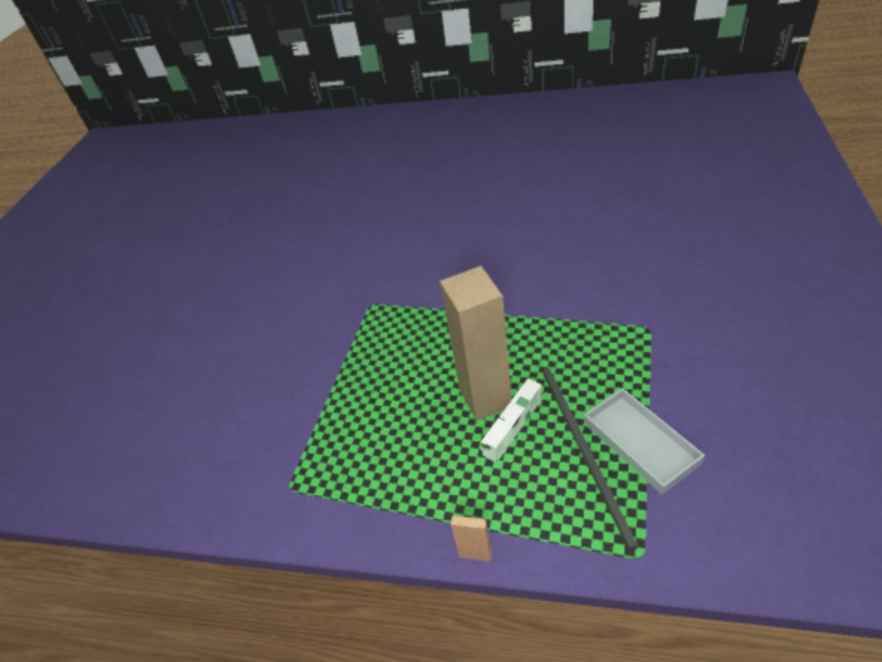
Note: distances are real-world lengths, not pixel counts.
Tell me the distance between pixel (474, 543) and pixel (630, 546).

Approximately 164 mm.

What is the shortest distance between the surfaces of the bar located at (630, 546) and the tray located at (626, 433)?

Approximately 11 mm.

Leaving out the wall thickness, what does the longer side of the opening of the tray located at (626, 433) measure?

Approximately 119 mm.

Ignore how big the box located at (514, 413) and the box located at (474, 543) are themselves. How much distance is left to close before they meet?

Approximately 112 mm.

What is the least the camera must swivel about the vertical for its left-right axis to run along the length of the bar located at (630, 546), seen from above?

Approximately 76 degrees.

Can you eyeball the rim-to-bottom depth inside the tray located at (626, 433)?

Approximately 16 mm.

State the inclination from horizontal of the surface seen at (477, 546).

Approximately 90 degrees.

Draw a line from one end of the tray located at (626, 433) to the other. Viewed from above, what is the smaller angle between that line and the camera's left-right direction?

Approximately 56 degrees.

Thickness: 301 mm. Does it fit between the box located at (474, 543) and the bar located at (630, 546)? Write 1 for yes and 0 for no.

0

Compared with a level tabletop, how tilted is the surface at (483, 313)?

Approximately 90 degrees.

